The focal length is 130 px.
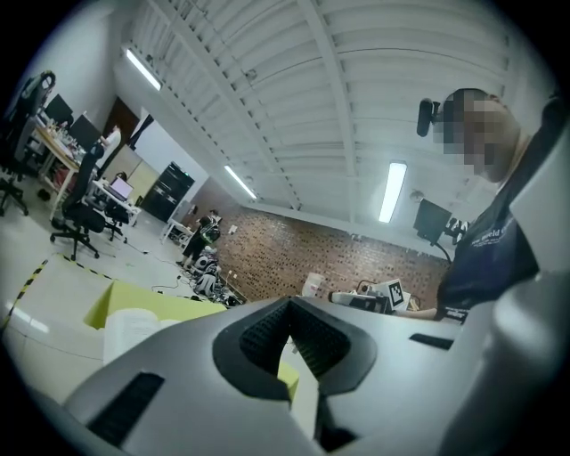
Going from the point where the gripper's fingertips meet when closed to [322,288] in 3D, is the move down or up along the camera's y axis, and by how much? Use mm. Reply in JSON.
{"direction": "down", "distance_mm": 1109}

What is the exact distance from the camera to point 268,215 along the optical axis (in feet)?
12.793

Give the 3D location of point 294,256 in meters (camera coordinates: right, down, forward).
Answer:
(0.148, 0.665, 2.948)

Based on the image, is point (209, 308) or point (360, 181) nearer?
point (209, 308)

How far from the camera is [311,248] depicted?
2.894 meters

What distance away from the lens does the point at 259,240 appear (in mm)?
3562

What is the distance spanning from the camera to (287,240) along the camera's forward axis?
3.230 metres

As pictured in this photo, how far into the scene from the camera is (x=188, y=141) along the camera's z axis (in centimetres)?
256.6

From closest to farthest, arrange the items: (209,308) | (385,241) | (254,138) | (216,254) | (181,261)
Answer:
(209,308) → (254,138) → (385,241) → (181,261) → (216,254)

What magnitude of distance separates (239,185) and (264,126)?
2.404 metres

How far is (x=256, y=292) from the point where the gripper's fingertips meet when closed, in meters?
3.165

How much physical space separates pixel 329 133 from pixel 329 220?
1924mm

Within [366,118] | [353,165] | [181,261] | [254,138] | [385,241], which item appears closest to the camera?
[366,118]

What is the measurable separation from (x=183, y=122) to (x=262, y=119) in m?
2.112

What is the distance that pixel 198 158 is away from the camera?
300.5 centimetres

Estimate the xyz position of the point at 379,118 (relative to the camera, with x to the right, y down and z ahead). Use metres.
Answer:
(1.017, -1.199, 1.067)

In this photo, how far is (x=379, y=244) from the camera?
2.348 metres

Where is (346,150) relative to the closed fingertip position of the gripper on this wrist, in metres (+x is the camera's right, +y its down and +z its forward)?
(0.729, -1.017, 1.354)

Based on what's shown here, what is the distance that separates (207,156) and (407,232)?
503.9cm

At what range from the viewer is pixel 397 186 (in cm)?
127.1

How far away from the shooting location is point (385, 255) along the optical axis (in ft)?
7.262

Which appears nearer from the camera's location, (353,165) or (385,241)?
(353,165)

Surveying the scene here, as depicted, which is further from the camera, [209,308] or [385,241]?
[385,241]

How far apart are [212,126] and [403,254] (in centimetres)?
463.2

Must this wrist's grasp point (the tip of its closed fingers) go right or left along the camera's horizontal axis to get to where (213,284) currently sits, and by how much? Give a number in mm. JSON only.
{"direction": "left", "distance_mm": 1361}

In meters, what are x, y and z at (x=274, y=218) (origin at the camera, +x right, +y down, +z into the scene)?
(-0.365, -0.241, 3.761)

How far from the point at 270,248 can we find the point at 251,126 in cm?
262.4
